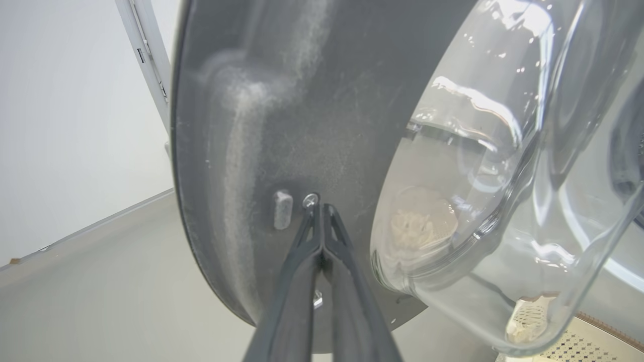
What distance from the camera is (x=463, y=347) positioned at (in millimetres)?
490

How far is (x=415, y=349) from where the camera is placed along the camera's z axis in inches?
19.42
